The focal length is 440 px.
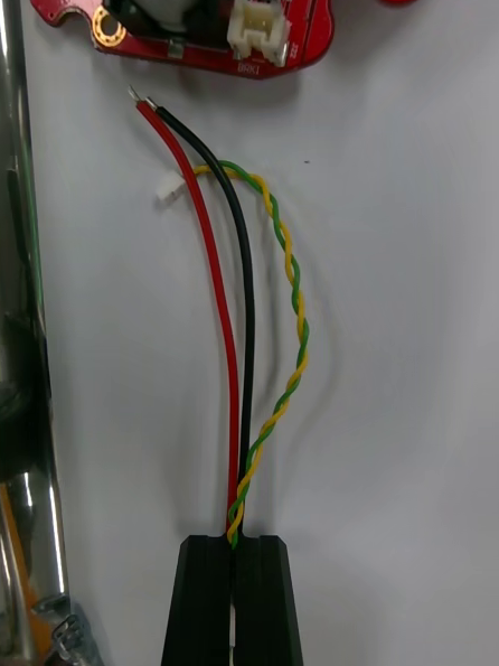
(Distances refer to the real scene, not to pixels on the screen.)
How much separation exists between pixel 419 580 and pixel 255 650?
5.8 centimetres

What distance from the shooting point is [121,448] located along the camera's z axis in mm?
102

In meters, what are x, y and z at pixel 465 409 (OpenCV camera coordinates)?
(0.048, 0.017, 0.100)

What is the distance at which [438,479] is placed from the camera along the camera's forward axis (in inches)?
4.13

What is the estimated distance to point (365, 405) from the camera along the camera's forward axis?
0.326 feet

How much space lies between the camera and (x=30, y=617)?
0.11 m

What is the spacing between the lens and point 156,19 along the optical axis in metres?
0.07

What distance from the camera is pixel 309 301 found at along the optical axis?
0.304 feet

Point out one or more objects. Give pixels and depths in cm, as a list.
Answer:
- round red circuit board [201,10]: 6.3 cm
- shiny metal tray [10,313]: 9.1 cm

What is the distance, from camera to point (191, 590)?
0.283ft

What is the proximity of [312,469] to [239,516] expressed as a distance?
2.0 centimetres

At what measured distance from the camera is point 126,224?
0.09 m

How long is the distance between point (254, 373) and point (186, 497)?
1.43 inches

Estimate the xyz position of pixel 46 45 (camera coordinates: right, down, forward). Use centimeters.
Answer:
(-3.7, -5.3, 7.9)

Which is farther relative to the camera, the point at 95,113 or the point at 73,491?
the point at 73,491

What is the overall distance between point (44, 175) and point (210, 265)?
0.122 ft
